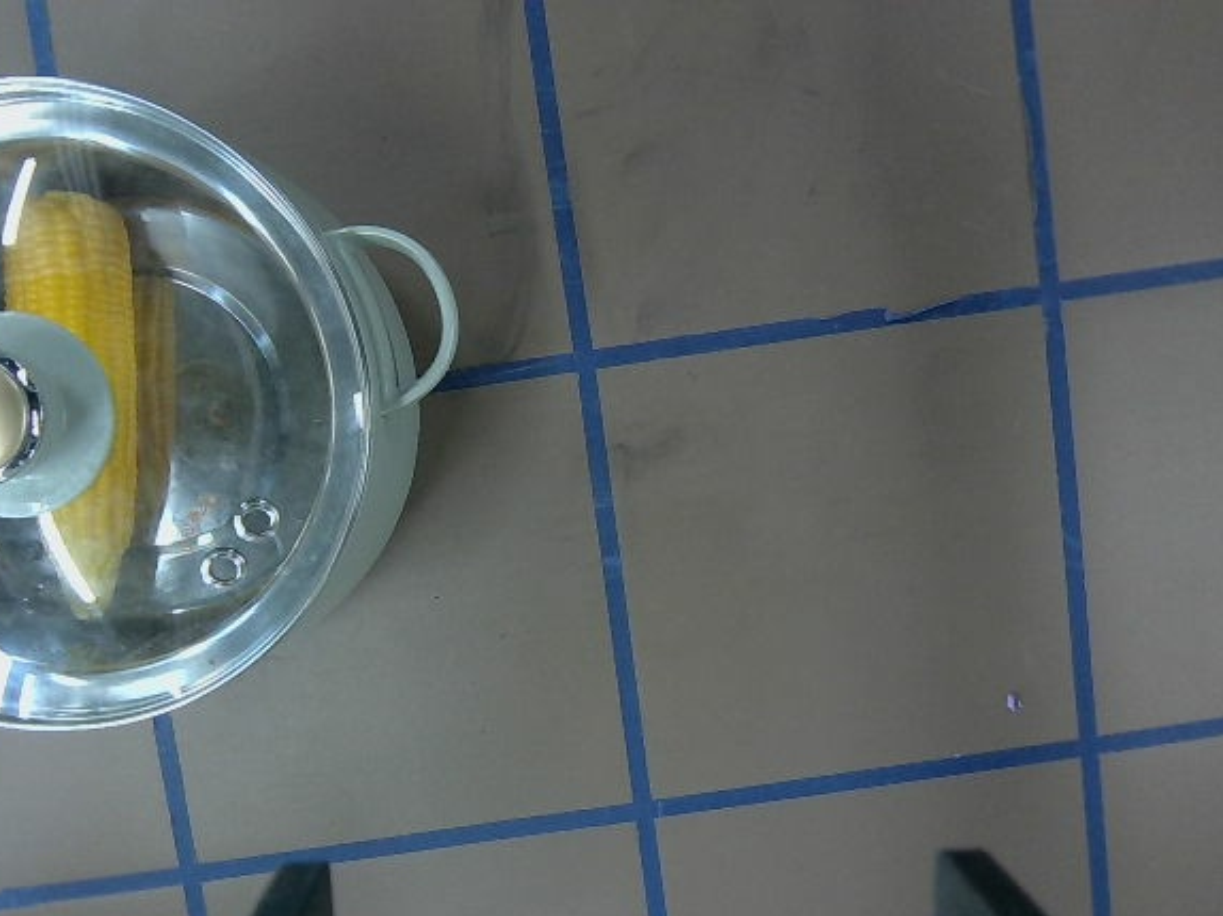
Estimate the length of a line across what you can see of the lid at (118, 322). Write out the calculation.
Actual span ≈ 23.3 cm
Endpoints: (118, 92), (118, 718)
Apparent span = 718 − 92 = 626 px
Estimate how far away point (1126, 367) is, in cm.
49.8
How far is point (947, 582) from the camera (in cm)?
50.9
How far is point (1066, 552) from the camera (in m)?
0.508
